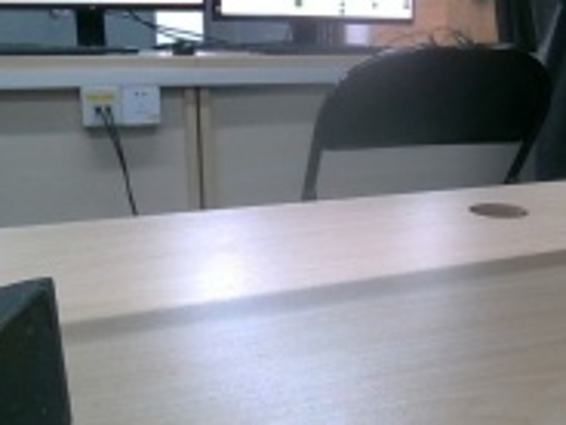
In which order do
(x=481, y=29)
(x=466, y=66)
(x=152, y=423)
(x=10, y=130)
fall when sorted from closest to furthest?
(x=152, y=423) → (x=466, y=66) → (x=10, y=130) → (x=481, y=29)

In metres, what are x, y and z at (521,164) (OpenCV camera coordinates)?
(0.484, -0.095, 1.339)

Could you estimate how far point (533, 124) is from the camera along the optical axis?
122.4 centimetres

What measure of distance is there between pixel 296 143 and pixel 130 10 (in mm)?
589

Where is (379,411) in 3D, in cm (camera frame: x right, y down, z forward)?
(4.2, 8.6, 28.4)

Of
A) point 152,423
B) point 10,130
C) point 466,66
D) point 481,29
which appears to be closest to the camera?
point 152,423

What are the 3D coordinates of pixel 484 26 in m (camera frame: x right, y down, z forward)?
(0.713, -0.653, 2.368)

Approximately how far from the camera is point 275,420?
27.8 centimetres

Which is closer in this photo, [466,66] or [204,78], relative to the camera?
[466,66]

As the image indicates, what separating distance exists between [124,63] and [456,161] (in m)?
0.851

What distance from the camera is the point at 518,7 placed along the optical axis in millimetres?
2114

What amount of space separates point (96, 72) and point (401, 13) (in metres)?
0.955

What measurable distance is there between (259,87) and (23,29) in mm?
791

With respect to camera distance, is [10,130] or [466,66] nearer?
[466,66]

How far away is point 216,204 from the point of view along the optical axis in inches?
66.37

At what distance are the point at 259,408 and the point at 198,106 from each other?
1.383 meters

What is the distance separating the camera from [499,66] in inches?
45.32

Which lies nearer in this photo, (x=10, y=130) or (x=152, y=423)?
(x=152, y=423)

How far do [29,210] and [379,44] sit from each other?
1154mm

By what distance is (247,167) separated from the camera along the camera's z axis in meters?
1.694

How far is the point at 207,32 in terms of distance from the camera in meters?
2.005

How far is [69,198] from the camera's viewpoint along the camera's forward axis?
1563 mm

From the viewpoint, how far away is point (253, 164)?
169.6 cm
